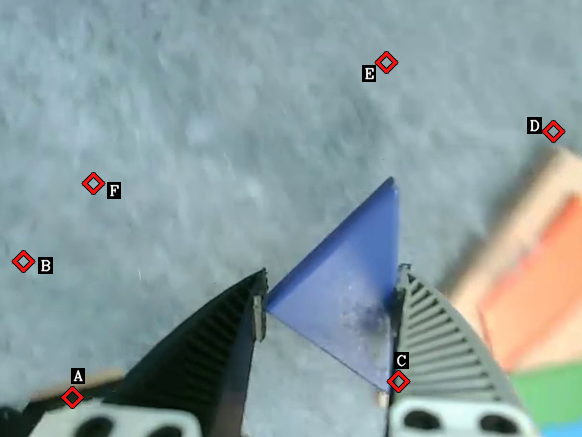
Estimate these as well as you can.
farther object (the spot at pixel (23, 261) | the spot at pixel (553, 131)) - the spot at pixel (23, 261)
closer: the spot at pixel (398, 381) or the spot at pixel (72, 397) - the spot at pixel (398, 381)
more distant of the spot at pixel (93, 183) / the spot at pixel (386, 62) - the spot at pixel (93, 183)
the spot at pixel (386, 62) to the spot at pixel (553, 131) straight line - 2.1 in
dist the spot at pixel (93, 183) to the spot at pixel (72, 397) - 4.4 in
